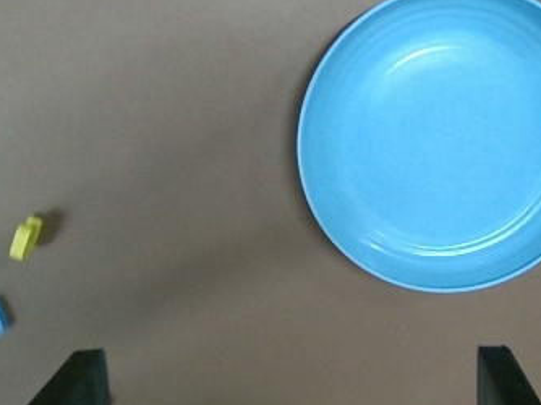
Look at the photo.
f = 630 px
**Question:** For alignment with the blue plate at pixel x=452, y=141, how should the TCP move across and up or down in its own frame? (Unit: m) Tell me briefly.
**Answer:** Go 0.090 m to the right and 0.022 m up.

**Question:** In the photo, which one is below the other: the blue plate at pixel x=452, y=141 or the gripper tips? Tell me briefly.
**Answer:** The gripper tips appear below the blue plate at pixel x=452, y=141 in the photo.

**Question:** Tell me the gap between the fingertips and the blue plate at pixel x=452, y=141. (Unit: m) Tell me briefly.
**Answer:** Around 0.267 m to the blue plate.

